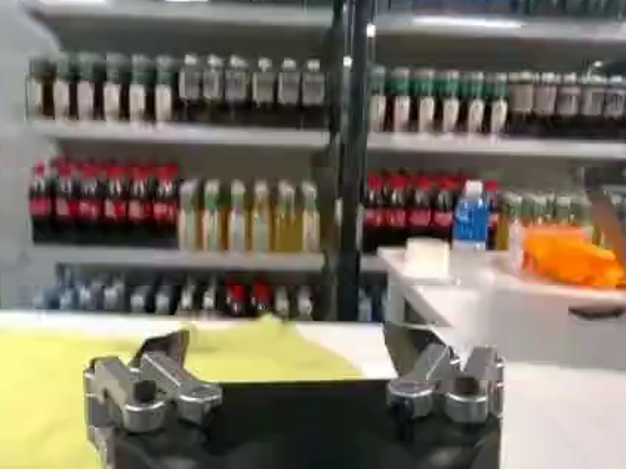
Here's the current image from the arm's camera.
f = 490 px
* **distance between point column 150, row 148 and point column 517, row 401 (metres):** 1.43
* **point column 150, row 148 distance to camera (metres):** 1.64
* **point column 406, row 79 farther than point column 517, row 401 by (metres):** 0.90
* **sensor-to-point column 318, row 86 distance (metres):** 1.42
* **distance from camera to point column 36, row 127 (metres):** 1.33
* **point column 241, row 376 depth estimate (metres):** 0.54
